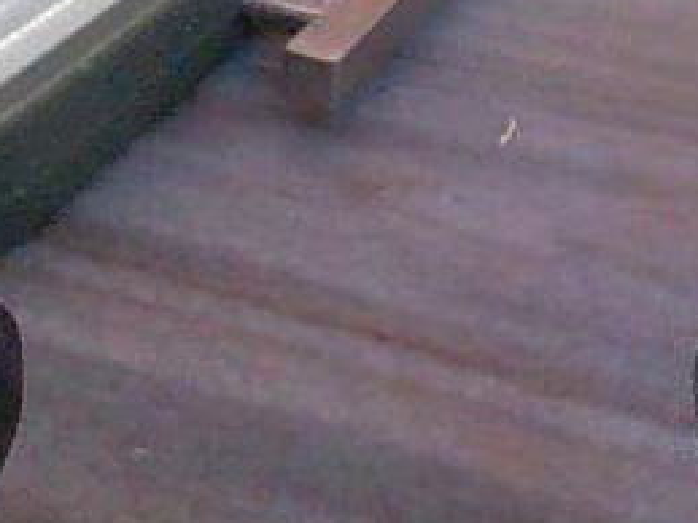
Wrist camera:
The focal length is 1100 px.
Depth of pixel (260, 36) minus depth of pixel (594, 273)? Reply in plain English.
Relative to pixel (594, 273), pixel (260, 36) is further back by 4.8 cm.
I'm trying to figure out if pixel (257, 160) or pixel (122, 432) is closer to the camera. Which? Reply in plain English.
Of pixel (257, 160) and pixel (122, 432), nearest the camera position is pixel (122, 432).
What's the camera's distance to pixel (287, 57)? Reply in plain English.
In this image, the depth of pixel (287, 57) is roughly 20.5 cm.
Tell me the distance between the camera and pixel (637, 206). Reply in plain English.
Measured from the camera, pixel (637, 206) is 20.0 cm away.
Report the point-to-point distance between pixel (287, 57) and pixel (389, 163). Reply in plain English.
The segment joining pixel (287, 57) and pixel (389, 163) has a length of 2.8 cm.
How much is the distance from pixel (637, 206) to pixel (594, 273)? Reply in plain English.
The estimated distance from pixel (594, 273) to pixel (637, 206) is 2.4 cm.
Say the depth of pixel (389, 163). Reply in plain English.
From the lens, pixel (389, 163) is about 20.3 cm away.
